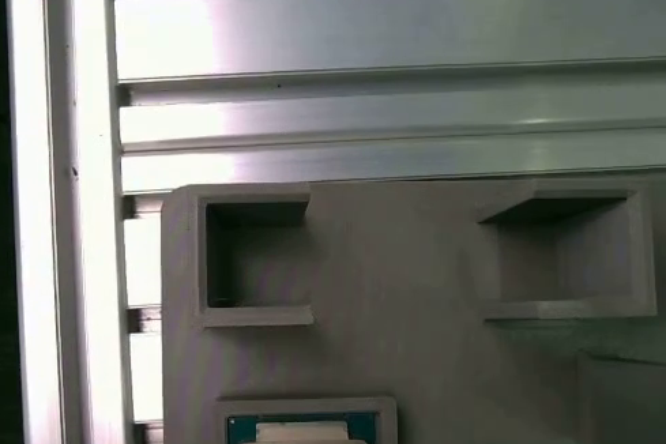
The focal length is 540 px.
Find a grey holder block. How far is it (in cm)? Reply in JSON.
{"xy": [569, 247], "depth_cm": 17.5}
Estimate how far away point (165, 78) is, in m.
0.191
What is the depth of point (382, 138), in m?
0.192
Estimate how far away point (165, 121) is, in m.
0.191
